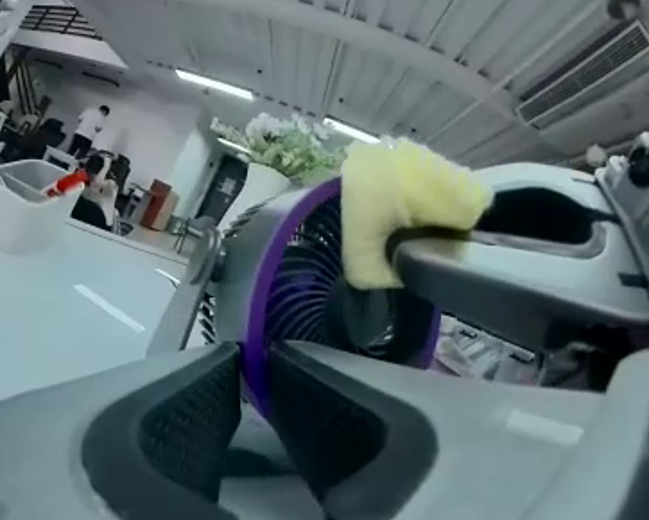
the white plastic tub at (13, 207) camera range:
0.15 meters
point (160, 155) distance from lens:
4.15 meters
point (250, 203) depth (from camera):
0.42 meters
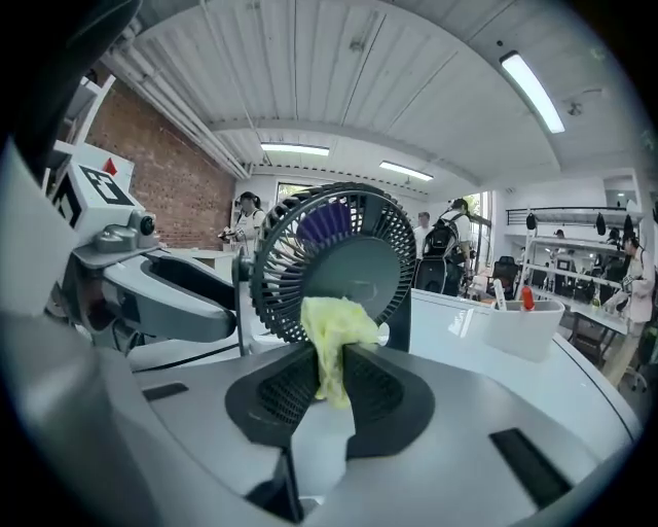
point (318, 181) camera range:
4.03 meters
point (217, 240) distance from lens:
3.10 meters
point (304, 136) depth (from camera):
2.38 meters
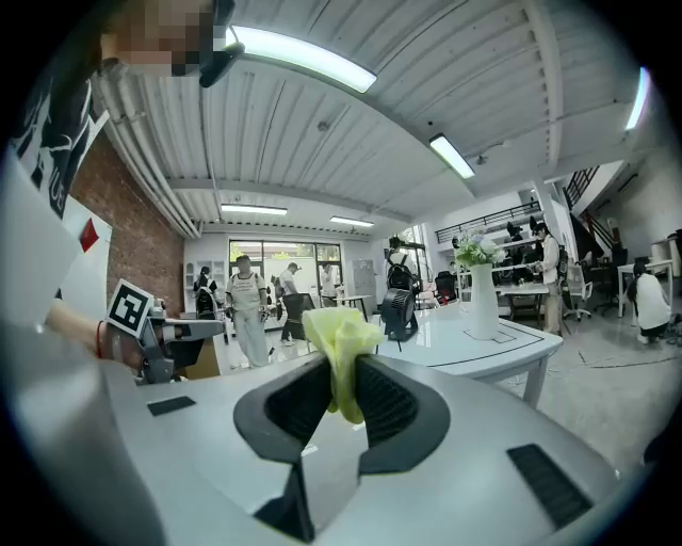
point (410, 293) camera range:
0.59 meters
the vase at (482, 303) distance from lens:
0.41 meters
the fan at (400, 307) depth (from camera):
0.54 meters
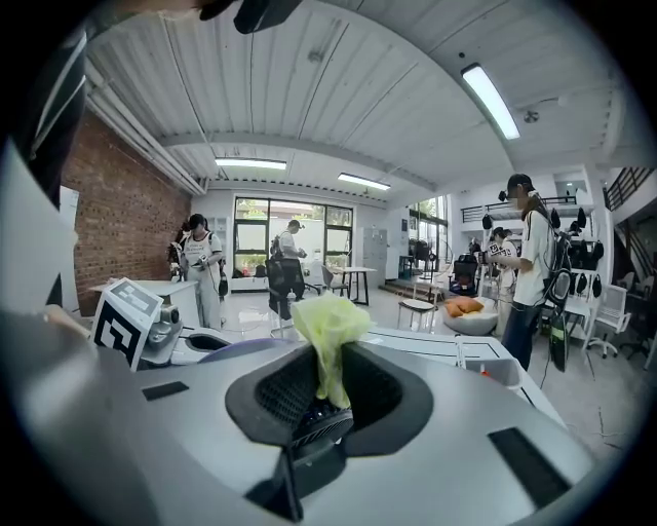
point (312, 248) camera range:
4.44 meters
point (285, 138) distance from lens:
1.99 meters
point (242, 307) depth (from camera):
2.81 meters
